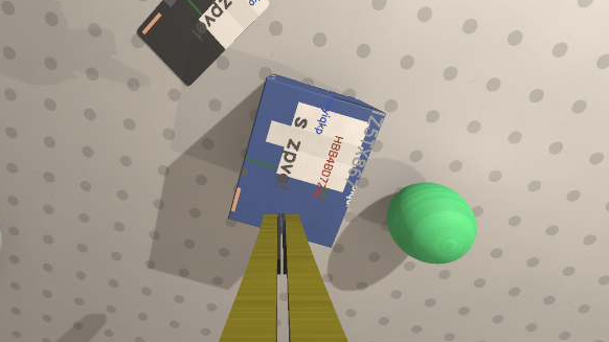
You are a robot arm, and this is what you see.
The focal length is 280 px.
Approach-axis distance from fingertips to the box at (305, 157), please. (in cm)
5.1 centimeters

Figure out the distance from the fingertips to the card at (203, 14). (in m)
0.162 meters

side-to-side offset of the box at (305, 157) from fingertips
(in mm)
13 millimeters right

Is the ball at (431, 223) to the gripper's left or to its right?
right

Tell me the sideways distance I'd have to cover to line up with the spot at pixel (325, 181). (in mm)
25 millimeters right

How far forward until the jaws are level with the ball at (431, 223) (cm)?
6.5 centimeters

